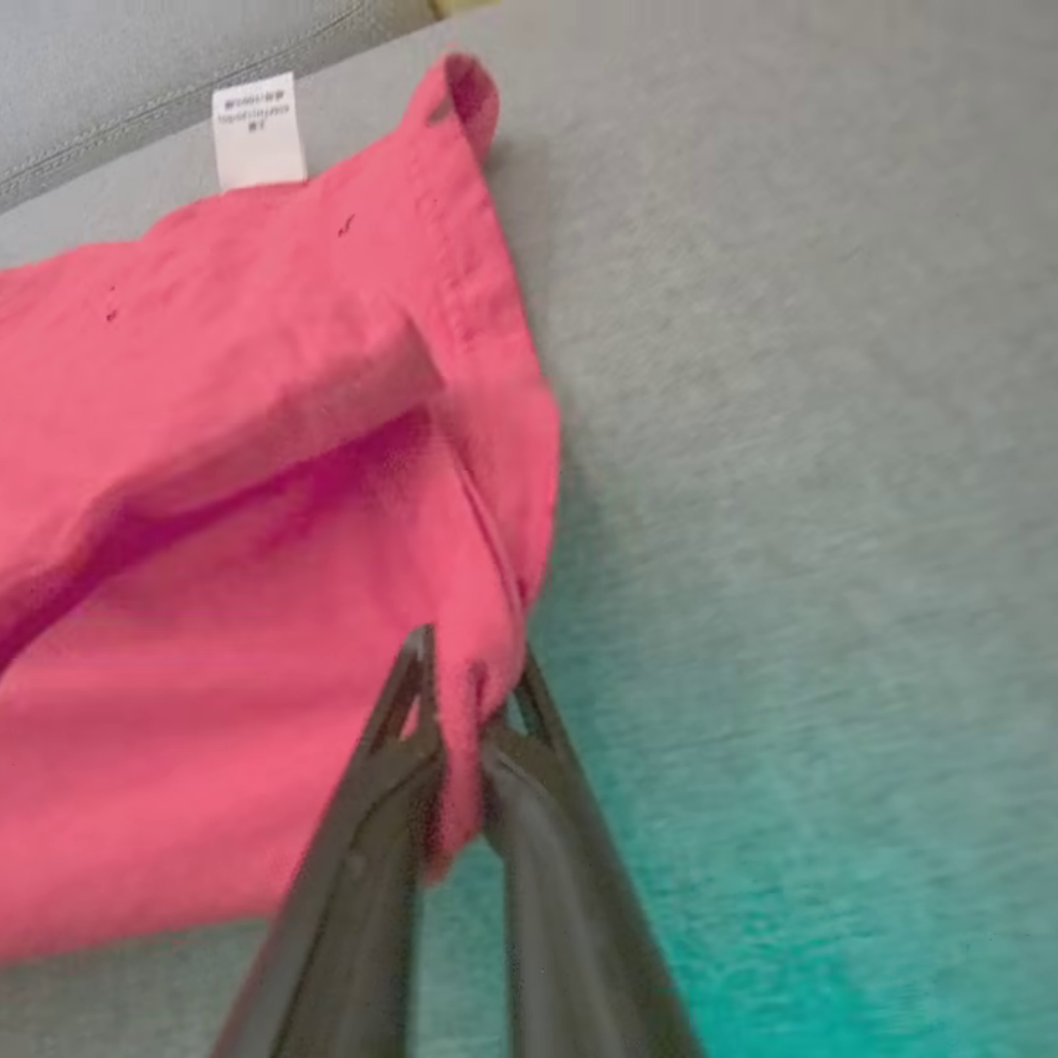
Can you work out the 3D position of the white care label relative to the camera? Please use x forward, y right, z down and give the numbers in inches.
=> (8.3, -2.3, -5.6)
